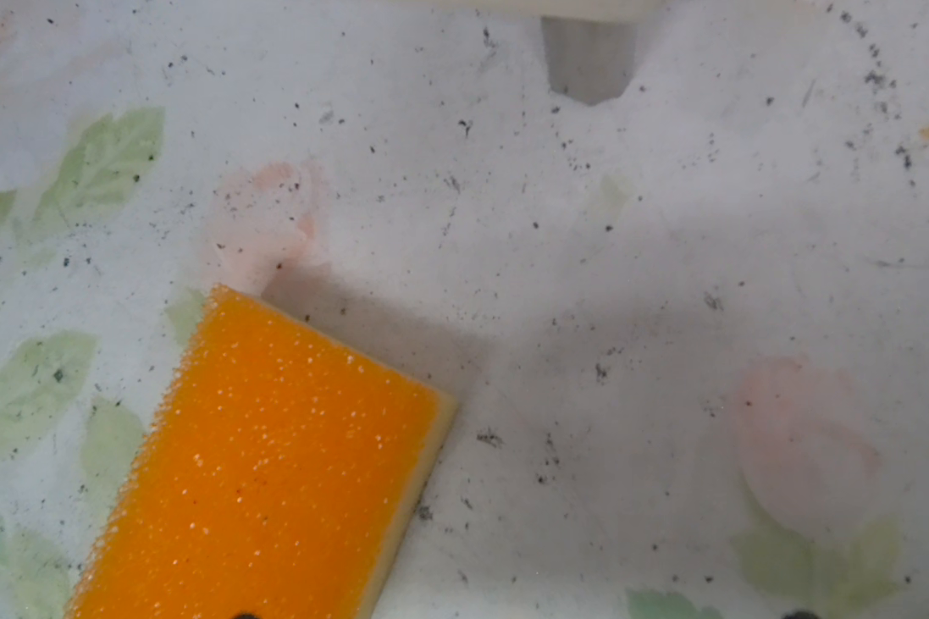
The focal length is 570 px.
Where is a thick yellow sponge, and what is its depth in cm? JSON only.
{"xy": [285, 458], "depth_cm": 14.5}
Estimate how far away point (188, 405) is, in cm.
15.0
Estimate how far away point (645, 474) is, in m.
0.15
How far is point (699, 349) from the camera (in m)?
0.15
